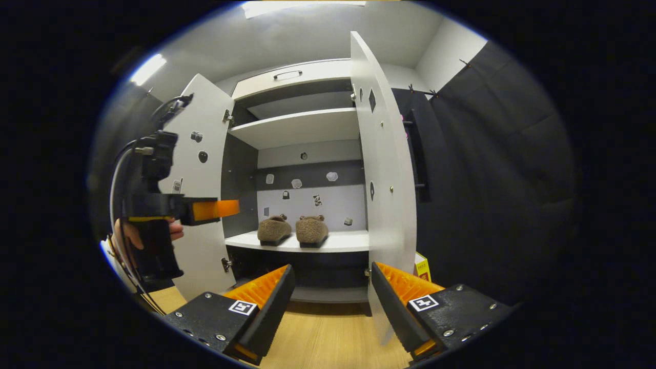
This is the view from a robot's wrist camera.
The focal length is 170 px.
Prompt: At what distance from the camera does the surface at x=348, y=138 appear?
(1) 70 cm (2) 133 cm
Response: 1

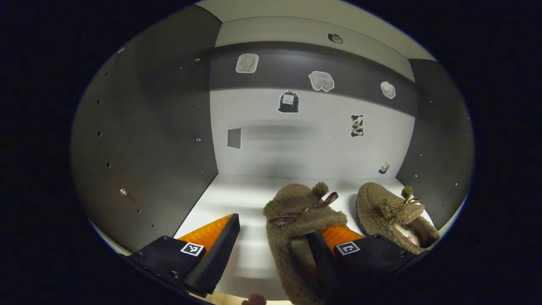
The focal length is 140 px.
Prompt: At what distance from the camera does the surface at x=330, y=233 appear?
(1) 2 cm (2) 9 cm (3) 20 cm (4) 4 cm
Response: 2

